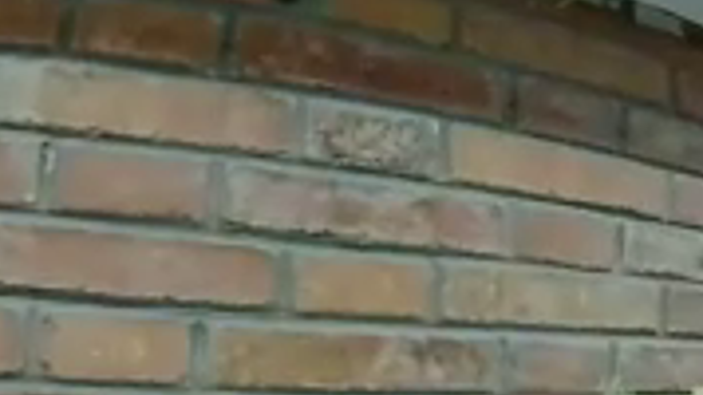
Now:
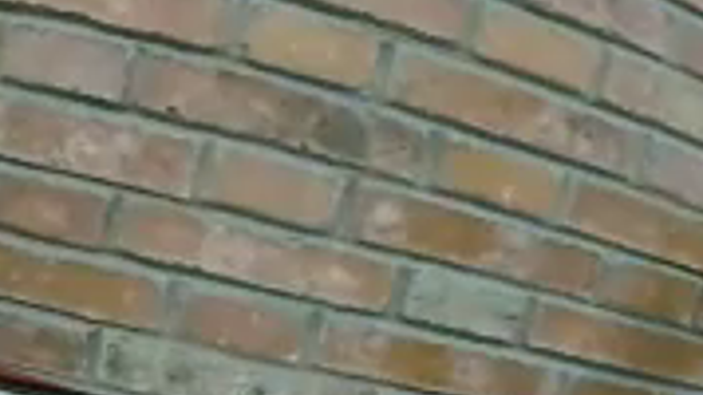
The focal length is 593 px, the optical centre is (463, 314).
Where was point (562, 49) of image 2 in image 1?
[389, 278]
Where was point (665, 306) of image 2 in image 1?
out of view
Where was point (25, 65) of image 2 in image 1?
out of view
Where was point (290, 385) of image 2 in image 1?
out of view
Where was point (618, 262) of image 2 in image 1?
out of view
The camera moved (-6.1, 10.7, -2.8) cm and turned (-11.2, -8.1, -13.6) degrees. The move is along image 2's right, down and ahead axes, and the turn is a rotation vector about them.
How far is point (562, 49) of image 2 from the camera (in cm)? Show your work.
In image 1: (389, 278)
Lens distortion: too large to triangulate
Depth by eye ≈ 48.9 cm
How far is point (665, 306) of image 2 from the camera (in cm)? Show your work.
In image 1: out of view, so can't triangulate
Depth by eye ≈ 58.6 cm
